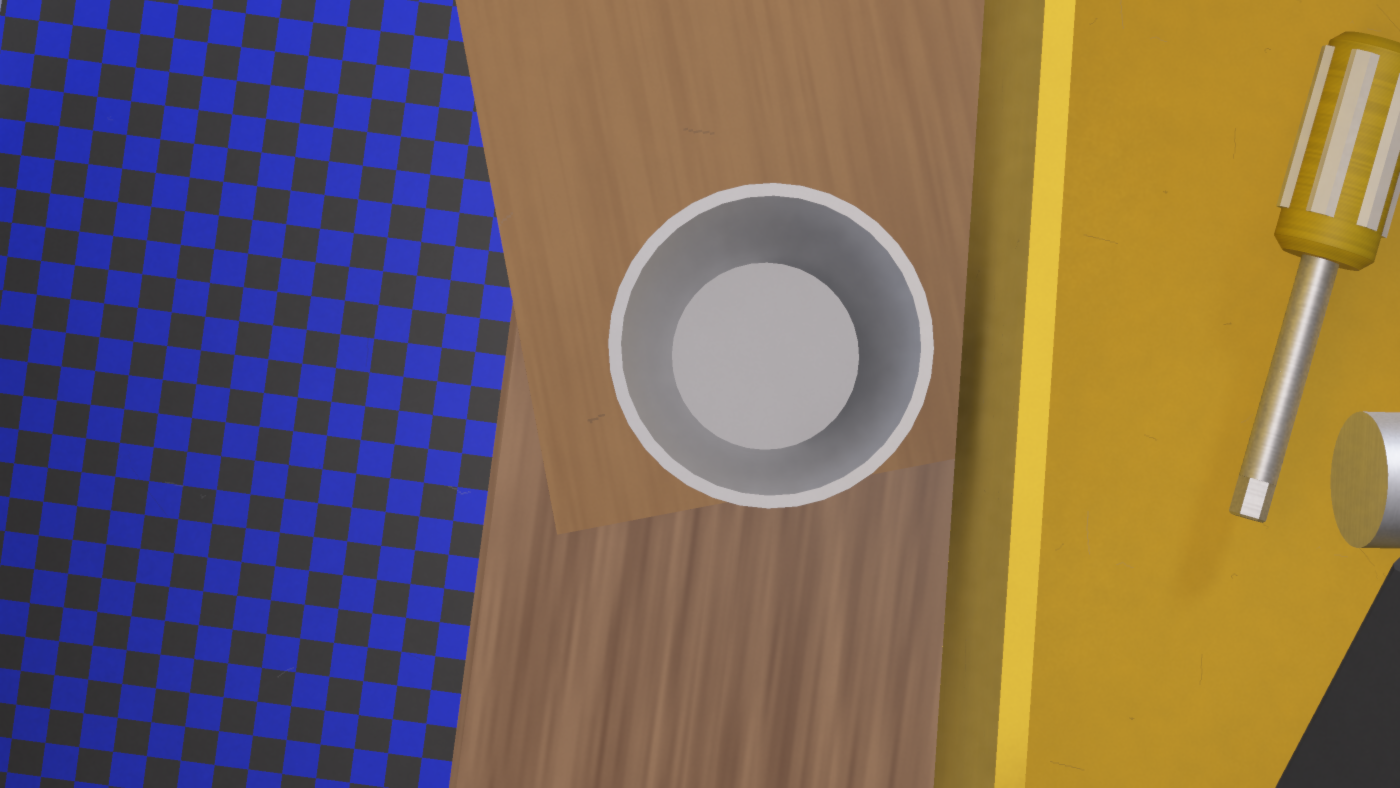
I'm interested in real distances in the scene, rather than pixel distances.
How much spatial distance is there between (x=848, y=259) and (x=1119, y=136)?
3.60 inches

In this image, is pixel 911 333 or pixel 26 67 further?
pixel 26 67

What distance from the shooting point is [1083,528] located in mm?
1145

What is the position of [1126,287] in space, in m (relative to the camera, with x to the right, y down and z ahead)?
(0.110, -0.027, 1.147)

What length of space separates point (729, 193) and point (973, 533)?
99 mm

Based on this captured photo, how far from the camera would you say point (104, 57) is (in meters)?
1.928

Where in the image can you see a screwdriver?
(1325, 228)

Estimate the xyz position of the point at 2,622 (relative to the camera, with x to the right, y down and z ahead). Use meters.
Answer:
(-0.300, 0.098, 1.923)

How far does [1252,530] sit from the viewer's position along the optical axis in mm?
1145

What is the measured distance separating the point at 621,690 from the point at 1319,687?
0.587 ft

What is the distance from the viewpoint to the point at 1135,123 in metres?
1.148

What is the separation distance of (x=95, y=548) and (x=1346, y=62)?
0.917m

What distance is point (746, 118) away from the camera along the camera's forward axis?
1.151 meters

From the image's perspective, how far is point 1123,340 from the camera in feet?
3.761

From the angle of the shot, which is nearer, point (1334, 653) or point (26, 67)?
point (1334, 653)

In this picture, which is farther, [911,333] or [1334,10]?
[1334,10]

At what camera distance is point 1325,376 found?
114.6 centimetres

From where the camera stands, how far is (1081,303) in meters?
1.147
